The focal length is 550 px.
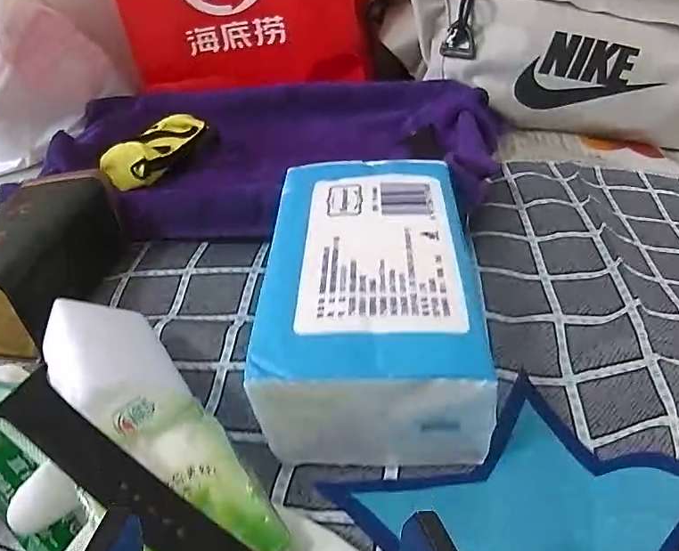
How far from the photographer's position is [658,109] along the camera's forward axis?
17.09 inches

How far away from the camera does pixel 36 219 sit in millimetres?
291

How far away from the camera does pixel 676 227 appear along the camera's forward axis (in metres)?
0.350

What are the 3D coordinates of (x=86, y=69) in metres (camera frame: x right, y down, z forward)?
(-0.247, -0.223, 0.496)

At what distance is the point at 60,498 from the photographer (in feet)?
0.571

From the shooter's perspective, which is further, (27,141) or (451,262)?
(27,141)

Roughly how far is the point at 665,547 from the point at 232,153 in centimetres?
42.0

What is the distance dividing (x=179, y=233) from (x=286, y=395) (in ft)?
0.660

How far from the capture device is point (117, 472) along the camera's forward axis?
0.540ft

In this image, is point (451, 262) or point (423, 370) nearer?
point (423, 370)

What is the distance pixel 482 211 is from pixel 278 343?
0.217 metres

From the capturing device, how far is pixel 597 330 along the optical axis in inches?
10.34

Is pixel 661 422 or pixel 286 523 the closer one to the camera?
pixel 286 523

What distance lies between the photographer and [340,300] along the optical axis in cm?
21.0

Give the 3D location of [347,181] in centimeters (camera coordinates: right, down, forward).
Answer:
(0.5, -4.9, 28.5)

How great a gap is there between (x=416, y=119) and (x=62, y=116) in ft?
1.120

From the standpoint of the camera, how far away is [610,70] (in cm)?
42.5

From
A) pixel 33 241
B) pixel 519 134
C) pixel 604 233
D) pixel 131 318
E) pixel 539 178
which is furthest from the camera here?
pixel 519 134

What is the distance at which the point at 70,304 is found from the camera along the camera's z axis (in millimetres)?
242

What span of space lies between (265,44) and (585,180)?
1.000 feet

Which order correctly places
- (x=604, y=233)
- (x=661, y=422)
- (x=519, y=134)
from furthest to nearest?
(x=519, y=134), (x=604, y=233), (x=661, y=422)

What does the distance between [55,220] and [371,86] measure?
30.8 cm

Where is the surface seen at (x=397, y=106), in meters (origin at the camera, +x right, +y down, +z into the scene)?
(0.055, -0.156, 0.485)
